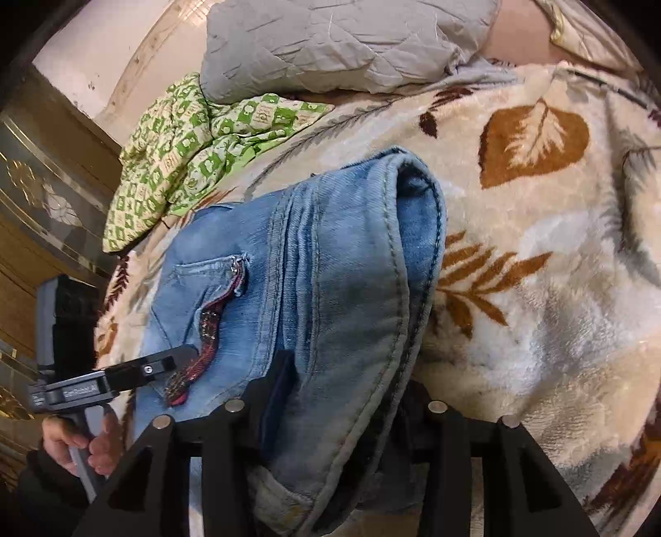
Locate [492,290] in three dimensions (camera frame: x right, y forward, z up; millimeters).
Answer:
(82, 113, 0)

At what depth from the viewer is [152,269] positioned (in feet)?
1.184

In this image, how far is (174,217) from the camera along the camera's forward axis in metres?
0.397

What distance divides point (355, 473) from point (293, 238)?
0.101 m

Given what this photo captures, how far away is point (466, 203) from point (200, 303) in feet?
0.619

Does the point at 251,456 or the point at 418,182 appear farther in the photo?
the point at 418,182

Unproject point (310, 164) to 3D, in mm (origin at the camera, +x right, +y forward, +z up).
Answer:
(-26, 253, 136)

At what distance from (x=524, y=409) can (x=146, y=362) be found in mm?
218

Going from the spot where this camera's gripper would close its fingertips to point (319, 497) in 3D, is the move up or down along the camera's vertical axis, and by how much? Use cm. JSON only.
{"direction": "down", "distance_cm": 2.5}

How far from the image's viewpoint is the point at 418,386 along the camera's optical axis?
0.287 feet

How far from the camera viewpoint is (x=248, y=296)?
0.132m

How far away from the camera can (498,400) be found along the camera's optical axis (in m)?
0.087

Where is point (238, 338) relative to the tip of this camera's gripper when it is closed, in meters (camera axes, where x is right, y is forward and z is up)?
(-0.054, 0.003, 0.009)

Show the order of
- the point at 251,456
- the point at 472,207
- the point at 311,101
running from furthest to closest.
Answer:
the point at 311,101
the point at 472,207
the point at 251,456

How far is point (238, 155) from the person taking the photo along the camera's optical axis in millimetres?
352

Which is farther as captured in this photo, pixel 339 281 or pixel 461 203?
pixel 461 203

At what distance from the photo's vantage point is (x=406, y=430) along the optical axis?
0.069 meters

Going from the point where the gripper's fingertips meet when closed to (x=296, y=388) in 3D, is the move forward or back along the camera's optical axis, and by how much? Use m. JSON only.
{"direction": "back", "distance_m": 0.035}

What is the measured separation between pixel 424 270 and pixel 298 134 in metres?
0.327

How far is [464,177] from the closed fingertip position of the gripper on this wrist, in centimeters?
15.2

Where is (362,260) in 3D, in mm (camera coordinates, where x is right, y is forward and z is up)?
(11, 92, 10)

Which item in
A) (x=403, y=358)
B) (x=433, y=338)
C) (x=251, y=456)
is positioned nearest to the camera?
(x=251, y=456)

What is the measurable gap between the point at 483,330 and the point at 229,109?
0.515 metres

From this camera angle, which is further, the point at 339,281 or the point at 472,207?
the point at 472,207

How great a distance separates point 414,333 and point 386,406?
2.9 centimetres

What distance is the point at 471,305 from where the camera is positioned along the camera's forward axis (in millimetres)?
115

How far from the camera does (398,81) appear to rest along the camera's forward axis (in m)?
0.219
